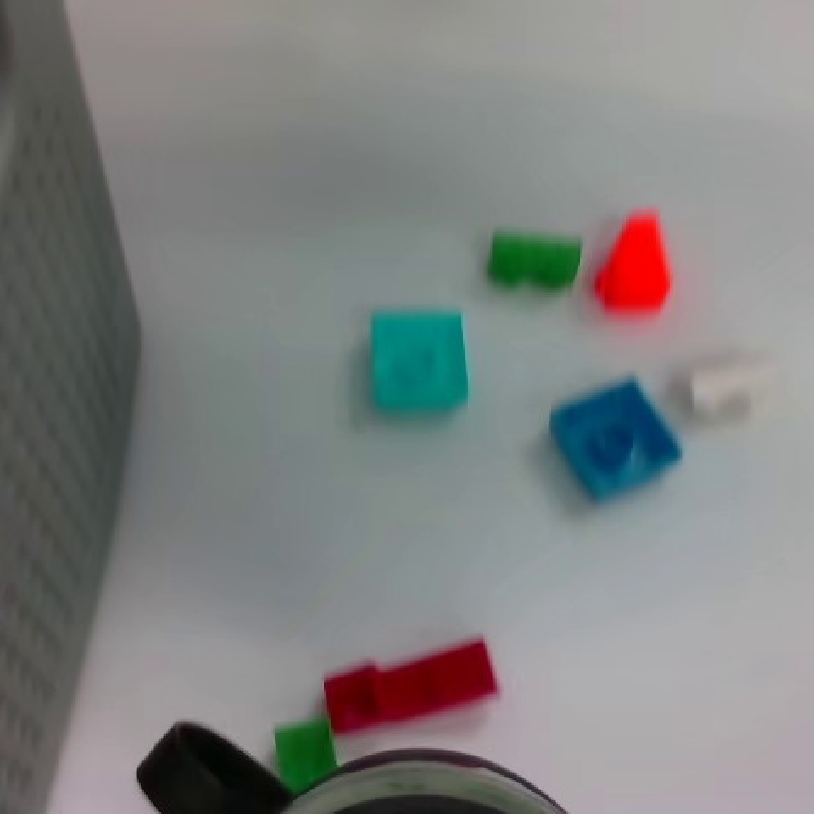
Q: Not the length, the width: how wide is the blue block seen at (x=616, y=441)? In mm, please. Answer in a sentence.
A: Side to side, the width of the blue block seen at (x=616, y=441) is about 33 millimeters.
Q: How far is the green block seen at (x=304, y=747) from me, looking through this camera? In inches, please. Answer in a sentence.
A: The green block seen at (x=304, y=747) sits 11.2 inches from the camera.
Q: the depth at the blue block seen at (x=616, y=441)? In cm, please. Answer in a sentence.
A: Looking through the camera, the blue block seen at (x=616, y=441) is about 33.4 centimeters away.
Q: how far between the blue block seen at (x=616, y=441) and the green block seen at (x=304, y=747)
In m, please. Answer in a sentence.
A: In the real scene, the blue block seen at (x=616, y=441) and the green block seen at (x=304, y=747) are separated by 0.137 meters, point to point.
